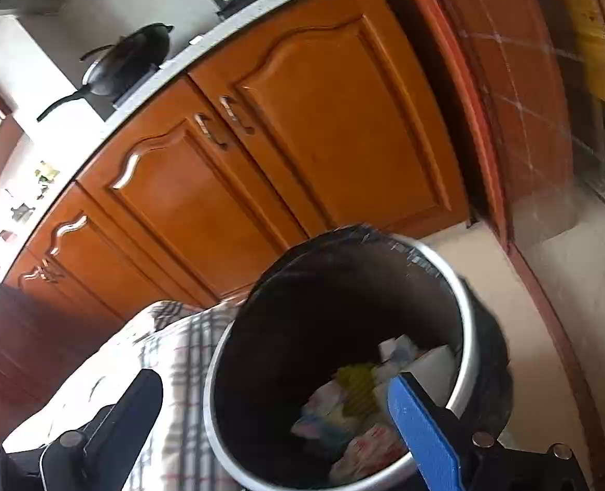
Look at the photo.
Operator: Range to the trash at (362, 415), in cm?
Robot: 25.9
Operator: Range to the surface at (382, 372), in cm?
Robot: 28.2
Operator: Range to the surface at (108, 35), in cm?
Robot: 90.7
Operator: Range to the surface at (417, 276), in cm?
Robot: 23.9
